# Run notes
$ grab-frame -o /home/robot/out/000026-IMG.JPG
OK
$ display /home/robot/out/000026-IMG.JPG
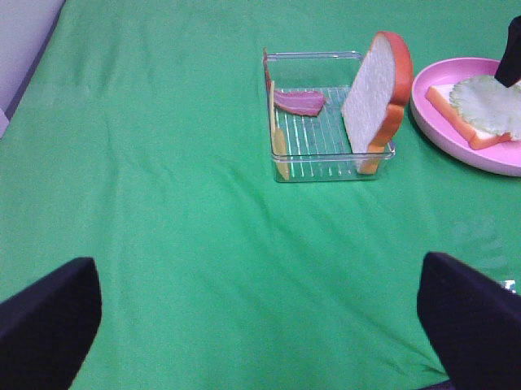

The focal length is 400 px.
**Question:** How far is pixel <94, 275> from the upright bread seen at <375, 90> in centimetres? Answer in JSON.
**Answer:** {"result_cm": 37.3}

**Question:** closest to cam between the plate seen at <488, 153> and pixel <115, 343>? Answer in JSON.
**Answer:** {"result": "pixel <115, 343>"}

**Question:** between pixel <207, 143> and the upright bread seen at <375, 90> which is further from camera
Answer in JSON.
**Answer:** {"result": "pixel <207, 143>"}

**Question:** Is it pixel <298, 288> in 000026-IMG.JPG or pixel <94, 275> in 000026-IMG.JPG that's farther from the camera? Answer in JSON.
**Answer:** {"result": "pixel <298, 288> in 000026-IMG.JPG"}

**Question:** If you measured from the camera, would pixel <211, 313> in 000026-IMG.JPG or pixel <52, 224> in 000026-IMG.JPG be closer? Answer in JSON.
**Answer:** {"result": "pixel <211, 313> in 000026-IMG.JPG"}

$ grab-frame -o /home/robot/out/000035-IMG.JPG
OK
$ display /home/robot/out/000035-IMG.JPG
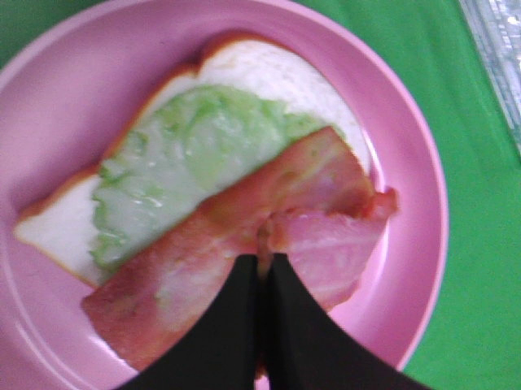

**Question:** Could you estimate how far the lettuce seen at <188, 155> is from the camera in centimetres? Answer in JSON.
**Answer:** {"result_cm": 15.4}

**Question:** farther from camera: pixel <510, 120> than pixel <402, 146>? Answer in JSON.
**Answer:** {"result": true}

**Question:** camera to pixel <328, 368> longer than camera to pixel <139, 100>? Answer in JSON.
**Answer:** {"result": false}

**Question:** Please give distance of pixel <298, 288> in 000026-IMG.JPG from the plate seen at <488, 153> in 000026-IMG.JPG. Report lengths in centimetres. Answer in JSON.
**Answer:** {"result_cm": 29.1}

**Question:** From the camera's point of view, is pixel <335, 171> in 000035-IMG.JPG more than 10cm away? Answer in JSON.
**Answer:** {"result": true}

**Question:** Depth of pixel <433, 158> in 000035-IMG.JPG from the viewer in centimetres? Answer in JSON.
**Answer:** {"result_cm": 18.4}

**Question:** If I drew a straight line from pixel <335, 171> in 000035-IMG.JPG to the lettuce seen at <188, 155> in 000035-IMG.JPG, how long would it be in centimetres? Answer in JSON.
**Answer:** {"result_cm": 6.3}

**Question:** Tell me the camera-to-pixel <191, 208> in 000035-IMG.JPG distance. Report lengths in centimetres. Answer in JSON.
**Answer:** {"result_cm": 15.7}

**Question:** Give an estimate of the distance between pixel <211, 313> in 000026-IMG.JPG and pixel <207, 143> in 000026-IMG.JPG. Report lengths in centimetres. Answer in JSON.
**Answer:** {"result_cm": 21.6}

